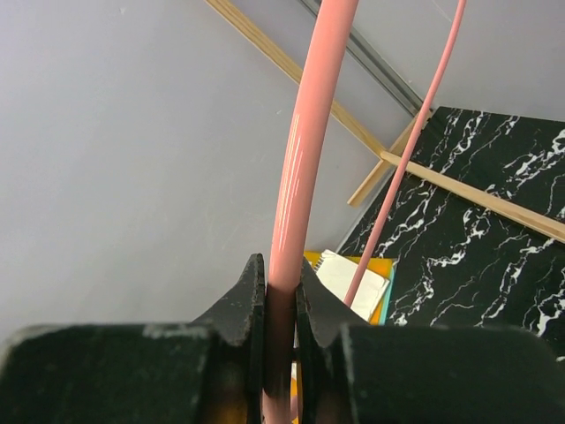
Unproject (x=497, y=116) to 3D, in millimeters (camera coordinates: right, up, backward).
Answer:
(385, 181, -624)

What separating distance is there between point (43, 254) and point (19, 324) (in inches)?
6.06

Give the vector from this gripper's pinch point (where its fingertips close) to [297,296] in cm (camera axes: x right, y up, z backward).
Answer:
(0.5, -0.4, 4.8)

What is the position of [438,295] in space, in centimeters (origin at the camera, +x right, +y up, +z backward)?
(24.7, -12.9, -55.9)

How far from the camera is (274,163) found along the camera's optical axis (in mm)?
719

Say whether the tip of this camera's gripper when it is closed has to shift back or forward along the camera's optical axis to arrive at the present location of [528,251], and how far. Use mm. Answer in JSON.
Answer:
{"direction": "forward", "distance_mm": 336}

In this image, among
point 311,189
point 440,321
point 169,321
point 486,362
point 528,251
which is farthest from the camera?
point 169,321

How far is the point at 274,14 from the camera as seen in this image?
606 mm

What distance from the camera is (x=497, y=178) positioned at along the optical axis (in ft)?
1.870

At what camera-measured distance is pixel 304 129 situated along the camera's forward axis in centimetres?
9.7

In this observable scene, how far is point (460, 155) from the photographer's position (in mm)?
648

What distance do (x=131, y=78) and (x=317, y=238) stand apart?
0.508m

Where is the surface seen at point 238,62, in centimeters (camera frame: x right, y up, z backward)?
(-8.5, 27.5, -61.8)

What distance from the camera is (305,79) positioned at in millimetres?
96

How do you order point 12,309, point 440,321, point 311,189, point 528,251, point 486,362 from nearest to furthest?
point 486,362, point 311,189, point 528,251, point 440,321, point 12,309

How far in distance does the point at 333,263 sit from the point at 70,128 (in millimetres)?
548

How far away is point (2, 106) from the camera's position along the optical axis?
1.702 feet

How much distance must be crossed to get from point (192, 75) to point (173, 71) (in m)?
0.031

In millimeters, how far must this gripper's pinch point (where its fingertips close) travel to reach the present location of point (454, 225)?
531

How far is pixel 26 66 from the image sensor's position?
512 millimetres

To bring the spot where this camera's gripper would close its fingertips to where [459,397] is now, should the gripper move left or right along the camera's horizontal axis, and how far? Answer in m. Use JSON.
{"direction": "right", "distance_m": 0.017}

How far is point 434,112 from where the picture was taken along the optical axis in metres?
0.749

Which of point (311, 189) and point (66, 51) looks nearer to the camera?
point (311, 189)

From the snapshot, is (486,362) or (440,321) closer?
(486,362)

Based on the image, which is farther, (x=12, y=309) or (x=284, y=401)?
(x=12, y=309)

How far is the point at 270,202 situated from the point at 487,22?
481 millimetres

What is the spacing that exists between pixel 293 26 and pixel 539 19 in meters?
0.385
